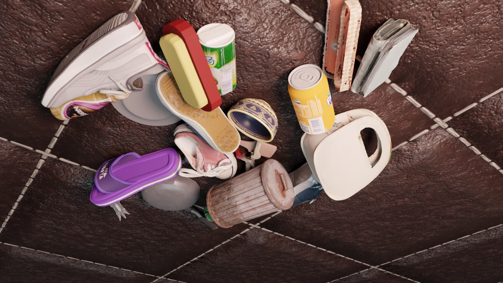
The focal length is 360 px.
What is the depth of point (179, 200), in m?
1.12
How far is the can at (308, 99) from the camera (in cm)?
74.7
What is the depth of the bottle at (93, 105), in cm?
74.9
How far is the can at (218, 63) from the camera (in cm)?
66.9
